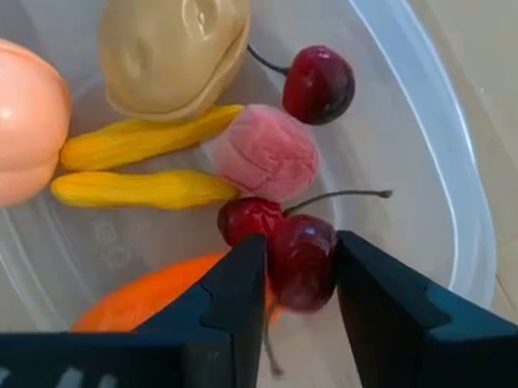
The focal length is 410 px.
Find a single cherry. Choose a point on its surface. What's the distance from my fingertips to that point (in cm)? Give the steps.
Where the fingertips would meet: at (303, 250), depth ≈ 10.9 cm
Single cherry: at (320, 85), depth ≈ 11.7 cm
Ahead = object depth - fingertip depth = 11.7 - 10.9 = 0.8 cm
Right of the fingertips ≈ 0.6 cm
Down from the fingertips ≈ -4.6 cm
Distance = √(ahead² + right² + down²) = √(0.8² + 0.6² + (-4.6)²) = 4.7 cm
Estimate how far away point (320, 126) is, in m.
0.131
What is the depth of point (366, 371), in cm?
8.3
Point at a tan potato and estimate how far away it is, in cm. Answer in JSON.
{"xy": [172, 29], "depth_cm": 10.8}
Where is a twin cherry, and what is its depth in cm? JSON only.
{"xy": [249, 218], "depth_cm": 12.3}
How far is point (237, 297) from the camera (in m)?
0.068
